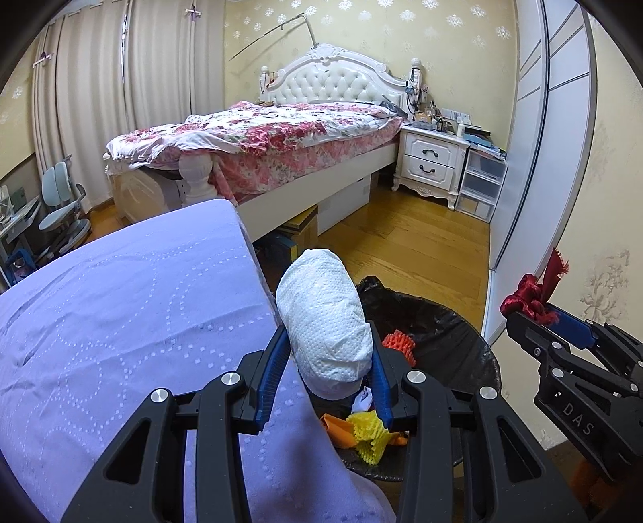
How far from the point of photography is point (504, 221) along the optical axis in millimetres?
1144

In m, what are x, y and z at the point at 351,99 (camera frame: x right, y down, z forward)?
(0.264, -1.622, 1.924)

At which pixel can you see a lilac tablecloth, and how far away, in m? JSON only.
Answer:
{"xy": [121, 322], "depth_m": 0.168}

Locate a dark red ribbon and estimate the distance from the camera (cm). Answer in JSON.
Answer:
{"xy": [533, 295], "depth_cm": 12.7}

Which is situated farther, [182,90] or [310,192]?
[182,90]

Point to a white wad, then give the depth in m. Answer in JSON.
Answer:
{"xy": [325, 317], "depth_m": 0.097}

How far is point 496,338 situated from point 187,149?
106.7cm

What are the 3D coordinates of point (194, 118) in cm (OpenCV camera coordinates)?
(-112.1, -132.8, 162.4)

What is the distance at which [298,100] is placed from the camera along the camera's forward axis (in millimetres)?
2207

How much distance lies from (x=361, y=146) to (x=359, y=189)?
32.0 cm

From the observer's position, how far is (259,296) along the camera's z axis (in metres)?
0.197

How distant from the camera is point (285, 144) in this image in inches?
30.04

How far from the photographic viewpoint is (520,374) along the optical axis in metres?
0.359

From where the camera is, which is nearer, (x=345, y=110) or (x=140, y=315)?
(x=140, y=315)

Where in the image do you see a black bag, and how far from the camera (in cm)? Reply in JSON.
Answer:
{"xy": [442, 322], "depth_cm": 34.7}

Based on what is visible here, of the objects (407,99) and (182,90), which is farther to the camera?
(182,90)

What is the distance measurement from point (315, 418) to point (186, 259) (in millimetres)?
205

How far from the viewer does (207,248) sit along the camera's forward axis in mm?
248

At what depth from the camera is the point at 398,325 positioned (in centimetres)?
38.2

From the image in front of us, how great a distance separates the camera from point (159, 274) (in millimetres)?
217

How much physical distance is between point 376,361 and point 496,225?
168.1 centimetres
